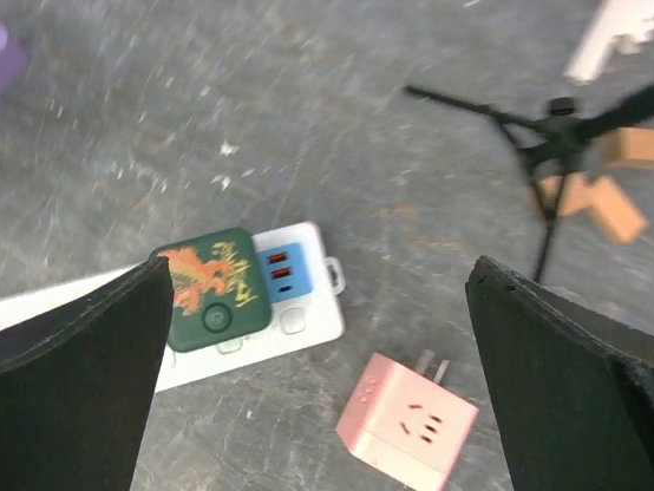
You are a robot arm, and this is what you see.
Laterally, the pink adapter lies away from the gripper tips by 49 millimetres to the right.
The forward offset of the white power strip at x=308, y=325 from the gripper's fingertips along the tool axis is 68 millimetres.
To grasp the blue cube socket, the jaws have to slide left.
The blue cube socket lies at roughly 330 millimetres from the camera.
Measured sideways from the fingers, the position of the white power strip at x=308, y=325 is 9 millimetres to the left.
